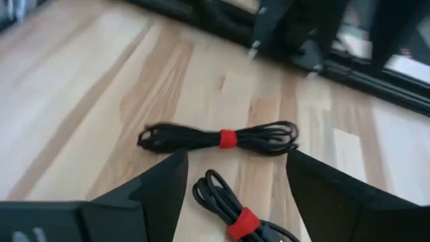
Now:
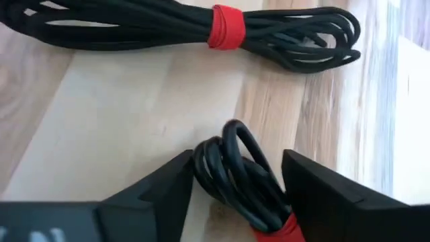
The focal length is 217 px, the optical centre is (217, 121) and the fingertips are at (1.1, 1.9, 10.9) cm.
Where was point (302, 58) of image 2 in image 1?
[269, 149]
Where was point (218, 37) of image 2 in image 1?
[224, 143]
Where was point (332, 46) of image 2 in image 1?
[287, 141]
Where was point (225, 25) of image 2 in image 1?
[226, 137]
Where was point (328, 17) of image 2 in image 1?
[277, 127]
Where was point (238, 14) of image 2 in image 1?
[232, 132]
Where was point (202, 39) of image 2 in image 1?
[217, 145]
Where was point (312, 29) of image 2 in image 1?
[271, 134]
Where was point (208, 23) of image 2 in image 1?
[218, 138]
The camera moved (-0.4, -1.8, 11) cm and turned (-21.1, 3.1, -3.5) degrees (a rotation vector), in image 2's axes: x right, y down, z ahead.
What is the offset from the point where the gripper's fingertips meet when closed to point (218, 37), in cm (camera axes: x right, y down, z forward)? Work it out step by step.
Same point in image 1: (224, 143)
Lens distortion: small
With the camera's turn undone = (224, 143) rotated by (21.1, -3.1, 3.5) degrees = (213, 62)
Parallax in y = 62 - 37 = 25 px
Pixels from centre = 62 - 121 = -59 px
Depth = (focal length × move down - pixels from centre × move ahead) / parallax = (217 × (-1.8) - (-59) × 11) / 25 = (-390.6 - (-649)) / 25 = 258.4 / 25 = 10.3 cm
Right of the camera = (x - centre x) × depth / focal length = (218 - 217) × 10.3 / 217 = 0.0 cm
Down from the camera = (y - centre y) × depth / focal length = (37 - 121) × 10.3 / 217 = -4.0 cm
From the fingertips = (right, down, depth) - fingertips = (0.0, -4.0, 10.3) - (1.1, 1.9, 10.9) = (-1.1, -5.9, -0.6) cm
If I closed now, would that point be between the fingertips? no
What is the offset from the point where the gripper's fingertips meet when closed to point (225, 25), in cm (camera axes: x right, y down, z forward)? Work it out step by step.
Same point in image 1: (226, 137)
Lens distortion: small, but there's too little parallax to triangulate reliably
Depth by eye ≈ 10.2 cm
Right of the camera = (x - centre x) × depth / focal length = (225 - 217) × 10.2 / 217 = 0.4 cm
Down from the camera = (y - centre y) × depth / focal length = (25 - 121) × 10.2 / 217 = -4.5 cm
From the fingertips = (right, down, depth) - fingertips = (0.4, -4.5, 10.2) - (1.1, 1.9, 10.9) = (-0.7, -6.4, -0.7) cm
If I closed now, would that point be between the fingertips? no
